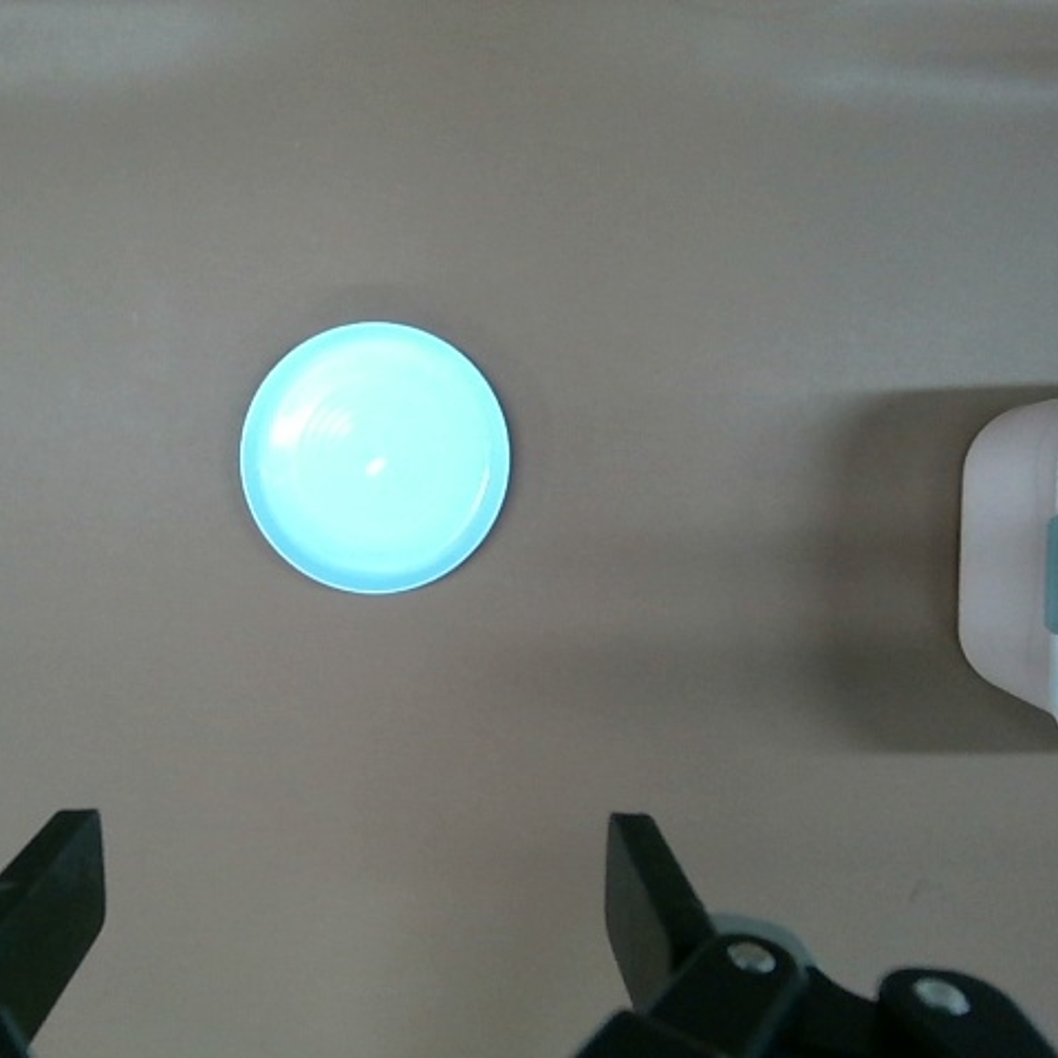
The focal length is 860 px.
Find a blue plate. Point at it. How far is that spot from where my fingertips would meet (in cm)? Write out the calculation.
Where the fingertips would meet: at (354, 861), depth ≈ 16.4 cm
Blue plate: at (373, 446), depth ≈ 60.1 cm
Forward = object depth − fingertip depth = 60.1 − 16.4 = 43.7 cm
Right of the fingertips ≈ -1.4 cm
Down from the fingertips ≈ -12.7 cm
Total distance = √(forward² + right² + down²) = √(43.7² + (-1.4)² + (-12.7)²) = 45.5 cm
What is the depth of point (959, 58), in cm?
56.8
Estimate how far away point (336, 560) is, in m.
0.606
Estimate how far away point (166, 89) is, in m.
0.590
